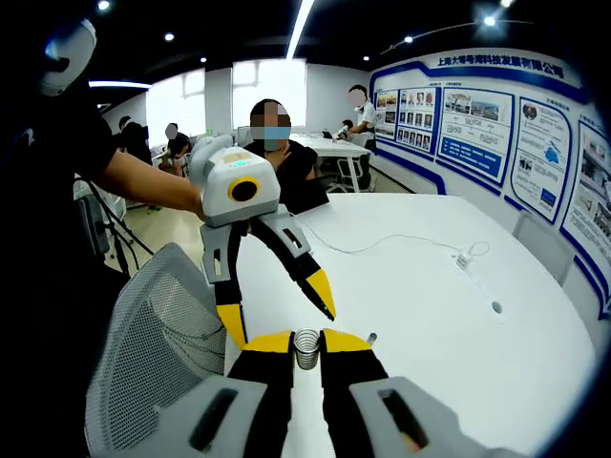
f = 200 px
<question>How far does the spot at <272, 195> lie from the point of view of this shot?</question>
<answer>Roughly 18.7 centimeters</answer>
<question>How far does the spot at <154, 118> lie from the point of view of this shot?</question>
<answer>Roughly 306.3 centimeters</answer>
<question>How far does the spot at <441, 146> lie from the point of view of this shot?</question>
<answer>Roughly 215.3 centimeters</answer>
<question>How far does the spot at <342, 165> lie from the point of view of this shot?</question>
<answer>Roughly 234.0 centimeters</answer>
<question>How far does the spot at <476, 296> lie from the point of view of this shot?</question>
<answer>Roughly 34.8 centimeters</answer>
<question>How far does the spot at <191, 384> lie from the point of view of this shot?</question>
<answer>Roughly 21.1 centimeters</answer>
